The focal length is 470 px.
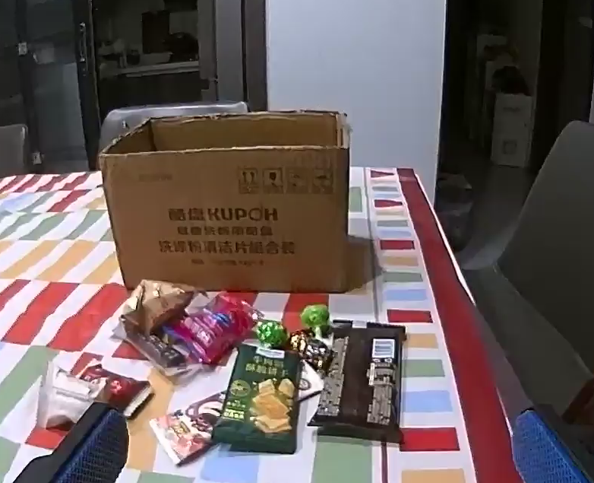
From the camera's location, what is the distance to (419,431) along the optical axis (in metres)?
0.29

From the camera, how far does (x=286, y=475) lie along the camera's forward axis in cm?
26.6

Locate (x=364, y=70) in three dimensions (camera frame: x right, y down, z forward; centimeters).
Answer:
(22.2, -57.3, 148.5)

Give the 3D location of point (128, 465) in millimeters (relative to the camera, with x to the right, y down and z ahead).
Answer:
(-113, 146, 270)

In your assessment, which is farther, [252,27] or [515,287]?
[252,27]

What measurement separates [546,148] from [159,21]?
10.869 ft

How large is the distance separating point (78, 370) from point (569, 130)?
87.4cm

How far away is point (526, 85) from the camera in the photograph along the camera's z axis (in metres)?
3.26

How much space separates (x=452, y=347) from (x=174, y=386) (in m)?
0.23

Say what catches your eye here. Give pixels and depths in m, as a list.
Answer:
- dark bar pack (364, 382): 0.320 m
- open cardboard box (231, 207): 0.421 m
- small red packet (185, 427): 0.289 m
- green cracker pack (259, 408): 0.297 m

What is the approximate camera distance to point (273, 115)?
20.67 inches

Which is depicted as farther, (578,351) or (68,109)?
(68,109)

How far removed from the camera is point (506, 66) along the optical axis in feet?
10.95

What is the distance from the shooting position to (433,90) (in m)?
1.48

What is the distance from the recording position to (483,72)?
11.461 feet

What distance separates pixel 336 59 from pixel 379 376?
53.32 inches

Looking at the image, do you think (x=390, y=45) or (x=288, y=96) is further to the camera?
(x=288, y=96)

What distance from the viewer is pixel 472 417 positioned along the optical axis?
30.0cm
